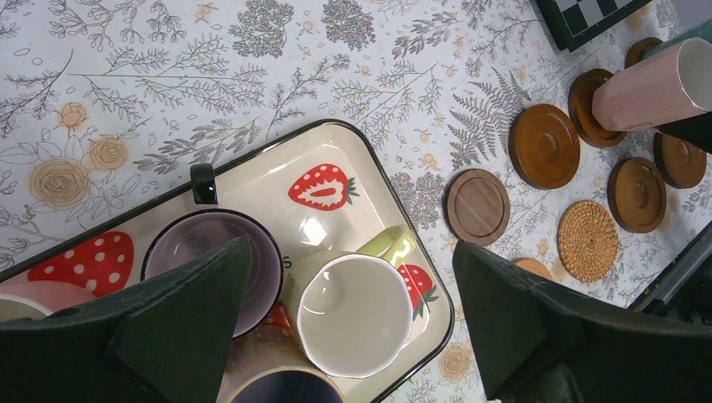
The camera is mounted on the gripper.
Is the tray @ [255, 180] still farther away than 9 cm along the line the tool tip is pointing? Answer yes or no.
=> Yes.
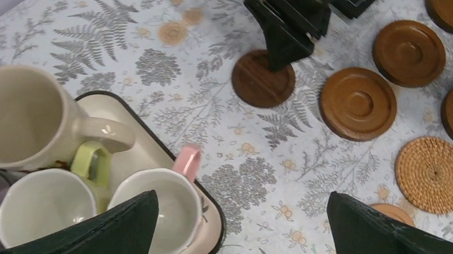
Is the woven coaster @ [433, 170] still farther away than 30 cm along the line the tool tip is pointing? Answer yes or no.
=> No.
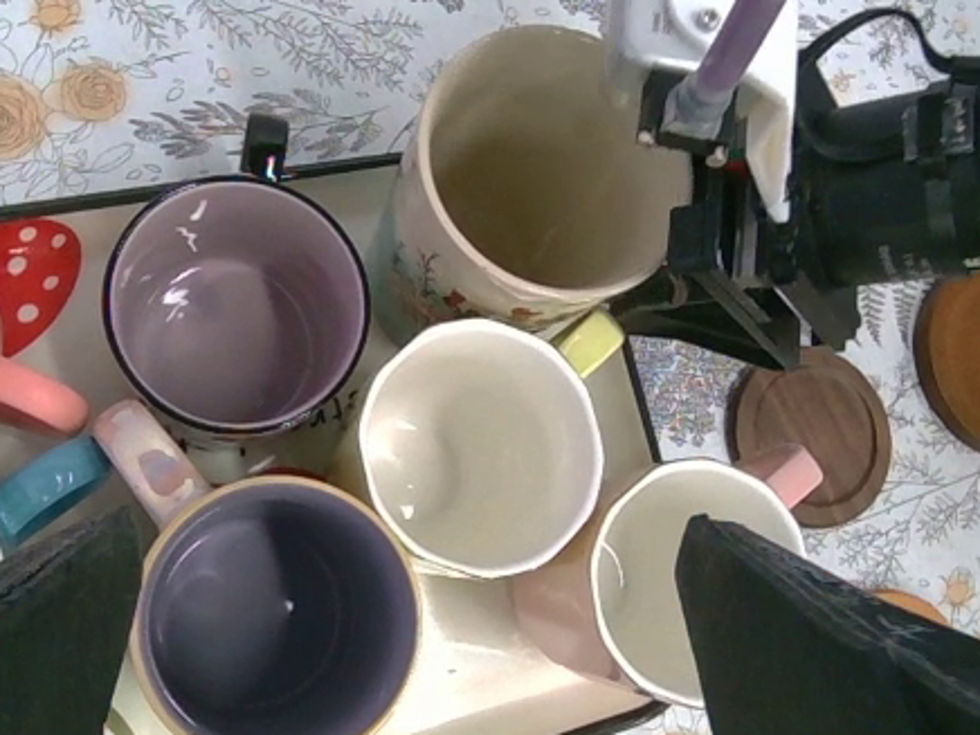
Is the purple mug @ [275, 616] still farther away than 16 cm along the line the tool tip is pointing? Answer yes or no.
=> No.
